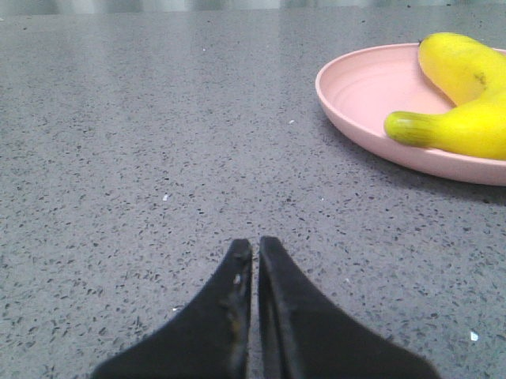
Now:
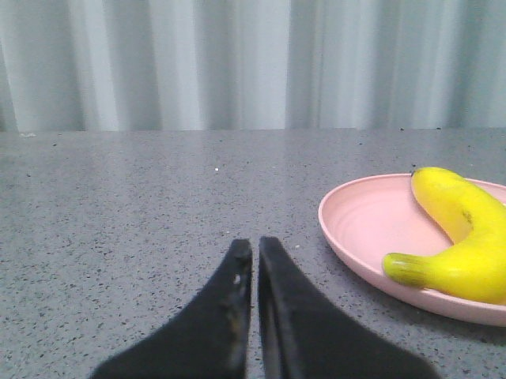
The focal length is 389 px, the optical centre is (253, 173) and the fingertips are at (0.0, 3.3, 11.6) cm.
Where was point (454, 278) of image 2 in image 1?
[462, 135]
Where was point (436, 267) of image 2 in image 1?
[443, 124]
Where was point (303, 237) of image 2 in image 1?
[298, 112]
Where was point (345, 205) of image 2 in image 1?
[345, 78]
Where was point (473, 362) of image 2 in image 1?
[475, 221]
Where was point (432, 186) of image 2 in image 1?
[441, 52]
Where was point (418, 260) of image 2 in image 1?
[425, 117]
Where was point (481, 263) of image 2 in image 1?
[493, 119]
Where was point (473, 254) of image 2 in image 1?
[485, 111]
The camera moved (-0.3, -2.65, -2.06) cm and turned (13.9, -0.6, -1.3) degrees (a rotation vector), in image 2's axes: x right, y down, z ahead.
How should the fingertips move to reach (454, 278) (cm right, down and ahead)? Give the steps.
In image 1: (462, 135)
Lens distortion: small
Without the rotation = (462, 135) rotated by (-13.9, 0.6, 1.3) degrees = (469, 235)
Parallax in y = 235 - 278 = -43 px
Pixels from centre = 235 - 173 = 62 px
Depth = (focal length * move down - pixels from centre * move ahead) / parallax = (389 * (-2.65) - 62 * (-2.06)) / (-43) = (-1030.85 - (-127.72)) / (-43) = -903.13 / (-43) = 21.0 cm
Right of the camera ~ 10.7 cm
Down from the camera ~ 5.6 cm
From the fingertips = (right, down, depth) - fingertips = (10.7, 5.6, 21.0) - (0.0, 3.3, 11.6) = (10.7, 2.3, 9.4) cm
Between the fingers? no
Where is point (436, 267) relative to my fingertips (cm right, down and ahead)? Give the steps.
In image 1: (443, 124)
Lens distortion: small
Without the rotation = (443, 124) rotated by (-13.9, 0.6, 1.3) degrees = (448, 223)
Parallax in y = 223 - 267 = -44 px
Pixels from centre = 223 - 173 = 50 px
Depth = (focal length * move down - pixels from centre * move ahead) / parallax = (389 * (-2.65) - 50 * (-2.06)) / (-44) = (-1030.85 - (-103)) / (-44) = -927.85 / (-44) = 21.1 cm
Right of the camera ~ 9.8 cm
Down from the camera ~ 5.0 cm
From the fingertips = (right, down, depth) - fingertips = (9.8, 5.0, 21.1) - (0.0, 3.3, 11.6) = (9.8, 1.7, 9.5) cm
Between the fingers? no
